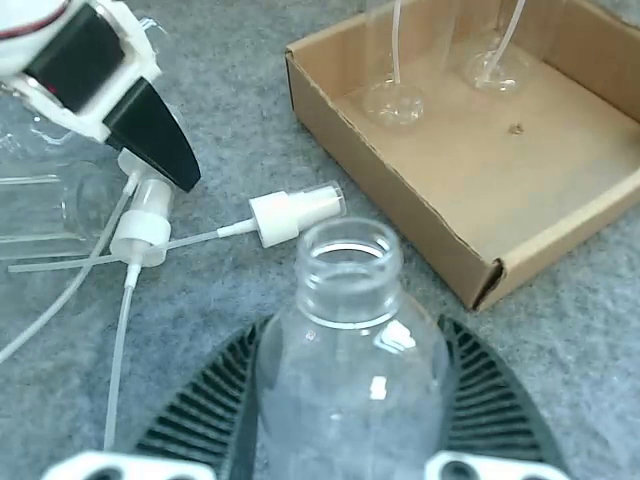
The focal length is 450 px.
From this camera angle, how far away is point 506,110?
0.837 feet

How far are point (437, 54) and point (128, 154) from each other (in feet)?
0.629

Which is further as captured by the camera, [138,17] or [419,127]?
[138,17]

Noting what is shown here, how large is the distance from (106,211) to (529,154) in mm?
218

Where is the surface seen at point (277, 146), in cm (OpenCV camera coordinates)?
(-3.0, -5.1, 24.6)

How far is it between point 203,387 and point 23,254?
16.9cm

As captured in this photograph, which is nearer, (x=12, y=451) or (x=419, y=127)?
(x=12, y=451)

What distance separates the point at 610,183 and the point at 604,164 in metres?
0.013

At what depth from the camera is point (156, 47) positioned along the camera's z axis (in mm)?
299

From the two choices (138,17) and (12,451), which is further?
(138,17)

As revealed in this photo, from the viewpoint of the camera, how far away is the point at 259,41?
300 mm

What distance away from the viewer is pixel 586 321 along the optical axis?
0.186 metres

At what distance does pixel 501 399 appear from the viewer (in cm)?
9.2

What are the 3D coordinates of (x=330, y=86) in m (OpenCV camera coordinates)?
(-0.001, -0.084, 0.247)

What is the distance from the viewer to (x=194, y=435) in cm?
8.5

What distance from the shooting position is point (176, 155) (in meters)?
0.199

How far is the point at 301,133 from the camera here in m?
0.251

